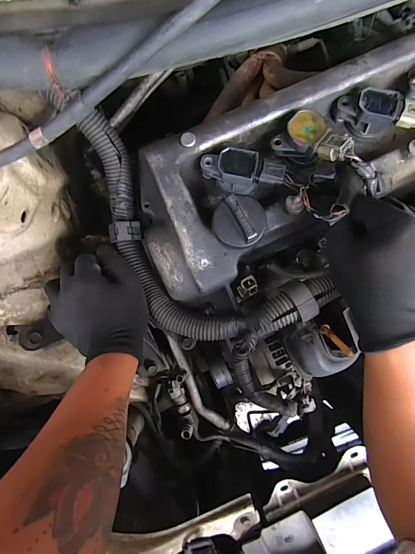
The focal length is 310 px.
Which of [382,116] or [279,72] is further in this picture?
[279,72]

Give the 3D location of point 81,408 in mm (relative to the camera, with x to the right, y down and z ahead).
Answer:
(-104, 108, 258)

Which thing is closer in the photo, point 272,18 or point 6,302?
point 272,18

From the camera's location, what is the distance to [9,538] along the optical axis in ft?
0.546

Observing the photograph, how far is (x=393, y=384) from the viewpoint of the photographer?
27.2 centimetres

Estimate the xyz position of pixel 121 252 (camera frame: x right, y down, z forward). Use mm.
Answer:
(-102, -30, 375)

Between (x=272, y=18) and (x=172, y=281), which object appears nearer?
(x=272, y=18)

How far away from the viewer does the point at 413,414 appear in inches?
10.56

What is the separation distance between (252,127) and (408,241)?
0.192 metres

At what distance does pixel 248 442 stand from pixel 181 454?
12.0 centimetres

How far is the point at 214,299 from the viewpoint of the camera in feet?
1.239

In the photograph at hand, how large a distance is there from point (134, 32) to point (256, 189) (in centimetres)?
24.4

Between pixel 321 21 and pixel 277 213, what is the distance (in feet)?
0.672

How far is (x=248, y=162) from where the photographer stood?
32.3 cm

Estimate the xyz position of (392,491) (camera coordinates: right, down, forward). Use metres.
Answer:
(0.165, 0.190, 0.280)

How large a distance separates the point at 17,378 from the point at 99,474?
0.221 meters

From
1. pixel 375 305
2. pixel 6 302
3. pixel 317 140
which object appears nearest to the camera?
pixel 375 305

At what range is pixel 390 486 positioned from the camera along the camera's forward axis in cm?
28.2

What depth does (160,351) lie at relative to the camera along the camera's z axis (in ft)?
1.550

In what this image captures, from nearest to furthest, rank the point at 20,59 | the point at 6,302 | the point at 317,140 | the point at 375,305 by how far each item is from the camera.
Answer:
the point at 20,59 → the point at 375,305 → the point at 317,140 → the point at 6,302

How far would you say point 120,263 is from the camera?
358 millimetres

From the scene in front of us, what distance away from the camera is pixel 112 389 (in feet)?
0.925

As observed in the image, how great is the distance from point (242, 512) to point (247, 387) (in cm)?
19.3
